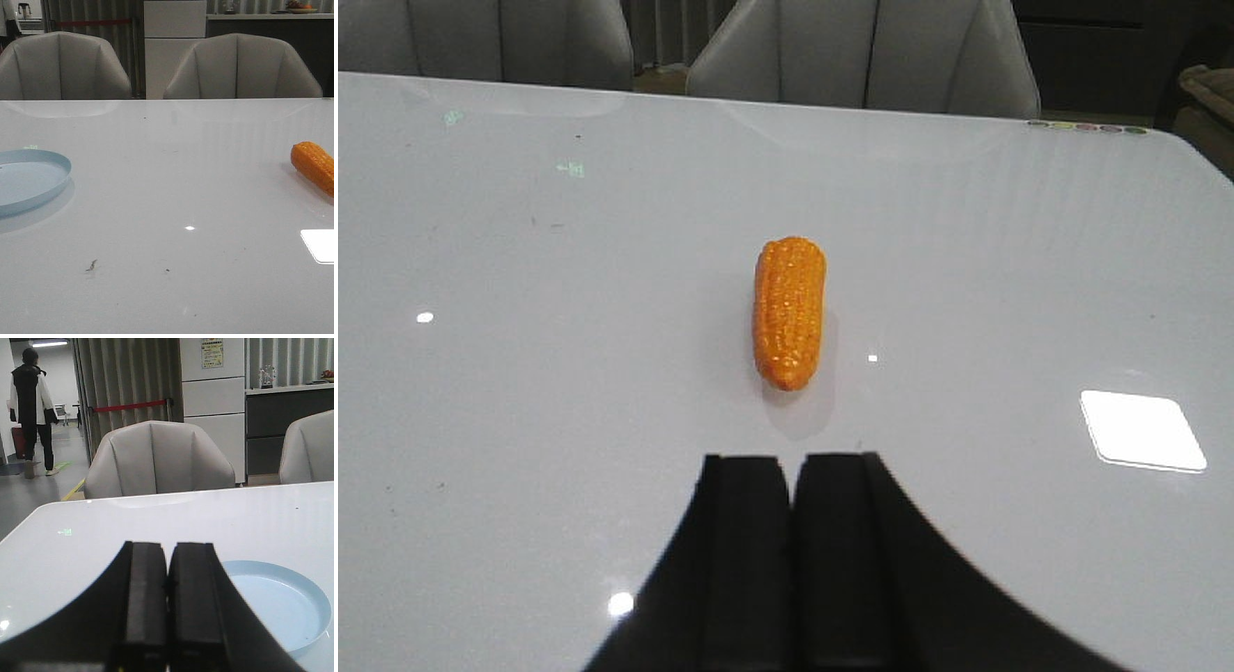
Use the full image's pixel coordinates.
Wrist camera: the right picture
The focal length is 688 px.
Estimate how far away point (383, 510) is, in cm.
31.1
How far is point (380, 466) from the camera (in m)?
0.332
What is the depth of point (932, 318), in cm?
46.6
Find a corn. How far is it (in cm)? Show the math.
Location: (789, 310)
Endpoints: (754, 312), (824, 316)
Size in the image = √((824 − 754)² + (316 − 312)²) = 70 px
Real size ≈ 4.1 cm
Distance from the camera = focal length × real size ÷ size in the image = 688 × 4.1 ÷ 70 = 40.3 cm
